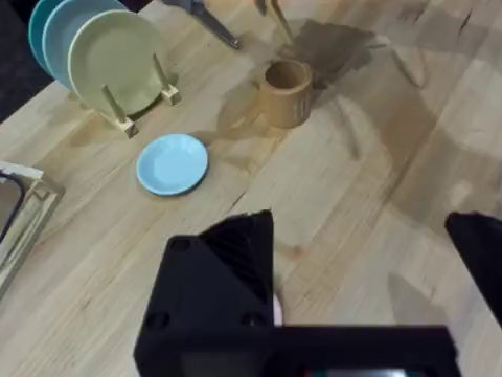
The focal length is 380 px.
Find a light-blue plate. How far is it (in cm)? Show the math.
Position in the image: (174, 164)
Edges: (136, 164), (208, 164)
Size in pixels = 208 - 136 = 72 px
Real size ~ 8.1 cm
Distance = focal length * real size / size in pixels = 380 * 8.1 / 72 = 42.8 cm
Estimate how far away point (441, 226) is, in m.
0.382
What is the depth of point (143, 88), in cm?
45.4
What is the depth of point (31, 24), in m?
0.406
